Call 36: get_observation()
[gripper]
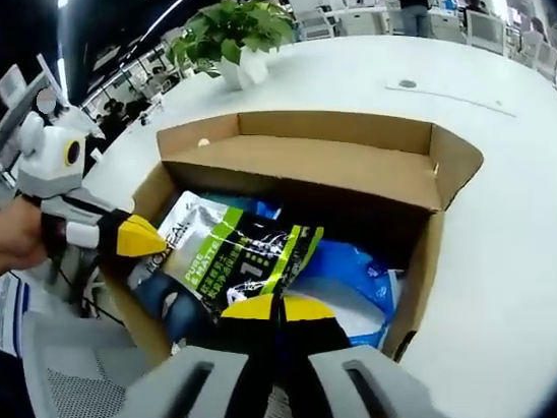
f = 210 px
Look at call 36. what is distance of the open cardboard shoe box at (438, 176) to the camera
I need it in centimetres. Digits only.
12.7
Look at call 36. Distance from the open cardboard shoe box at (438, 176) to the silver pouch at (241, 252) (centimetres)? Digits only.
15.8
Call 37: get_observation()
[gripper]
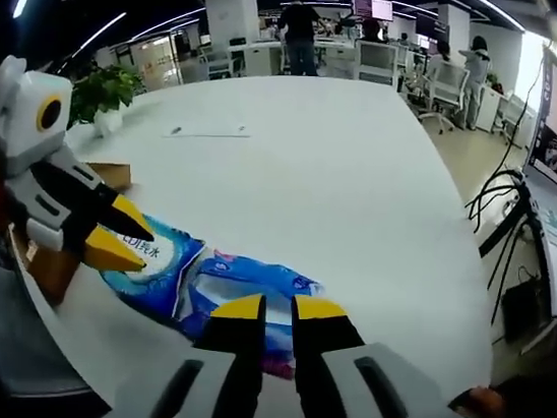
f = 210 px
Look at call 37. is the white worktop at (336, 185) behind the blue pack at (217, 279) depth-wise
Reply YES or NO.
YES.
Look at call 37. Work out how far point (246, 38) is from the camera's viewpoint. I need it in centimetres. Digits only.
390.6
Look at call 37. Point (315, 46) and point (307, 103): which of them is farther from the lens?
point (315, 46)
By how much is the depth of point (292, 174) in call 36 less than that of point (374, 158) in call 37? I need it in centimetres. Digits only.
23.6
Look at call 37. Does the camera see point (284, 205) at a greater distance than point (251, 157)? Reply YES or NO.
NO.
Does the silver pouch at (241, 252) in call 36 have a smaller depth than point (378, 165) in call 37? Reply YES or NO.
YES.
